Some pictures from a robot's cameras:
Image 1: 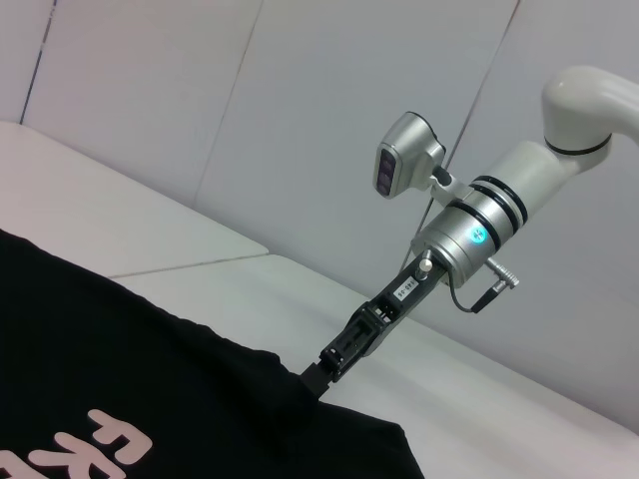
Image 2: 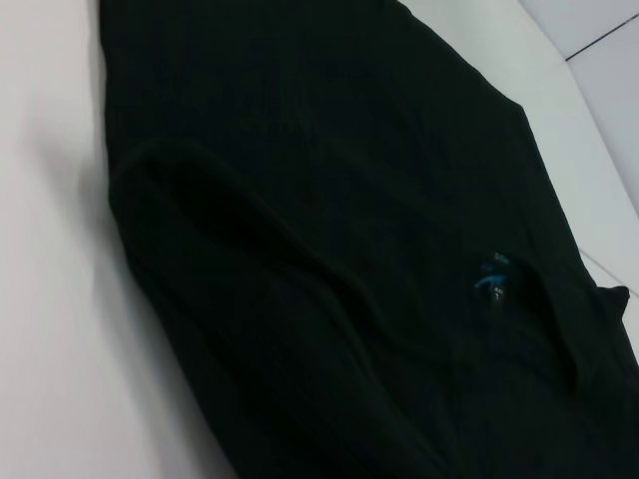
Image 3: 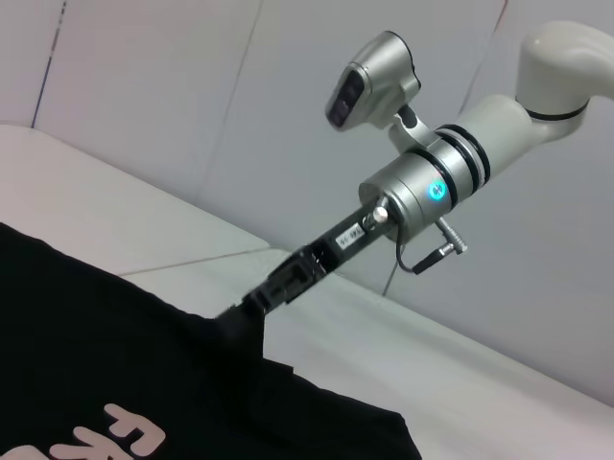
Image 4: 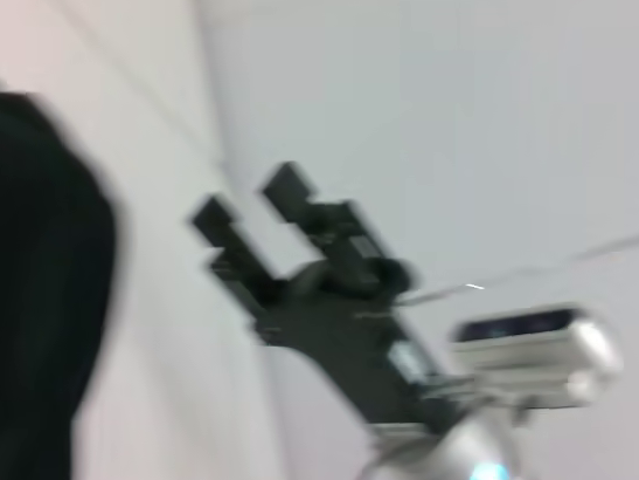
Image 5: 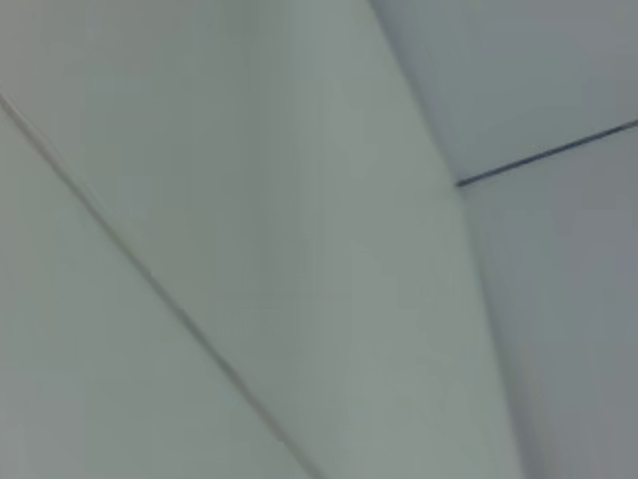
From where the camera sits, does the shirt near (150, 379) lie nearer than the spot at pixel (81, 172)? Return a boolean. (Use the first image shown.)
true
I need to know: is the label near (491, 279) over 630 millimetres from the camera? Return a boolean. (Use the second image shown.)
false
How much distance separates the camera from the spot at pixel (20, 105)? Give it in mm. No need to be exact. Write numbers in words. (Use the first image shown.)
one thousand forty-three millimetres
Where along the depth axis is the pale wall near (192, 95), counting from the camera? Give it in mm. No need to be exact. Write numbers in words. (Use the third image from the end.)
nine hundred fifty-one millimetres
